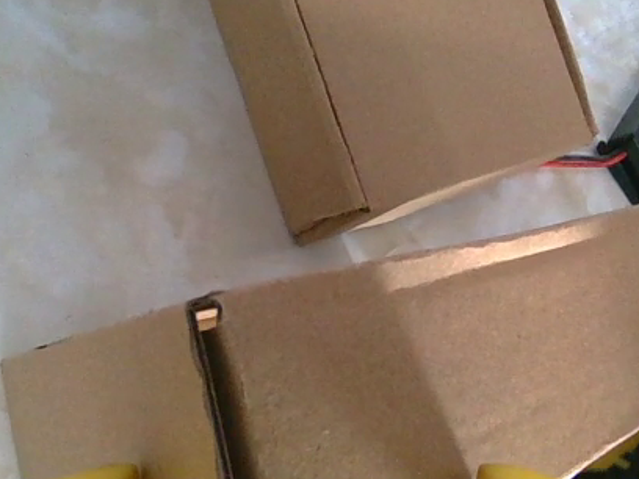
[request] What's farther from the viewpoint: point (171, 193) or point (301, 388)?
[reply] point (171, 193)
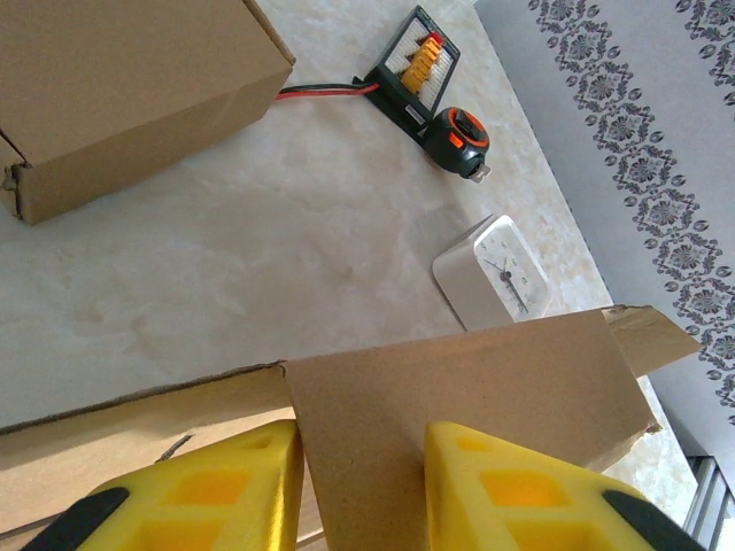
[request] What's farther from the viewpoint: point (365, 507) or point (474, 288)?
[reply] point (474, 288)
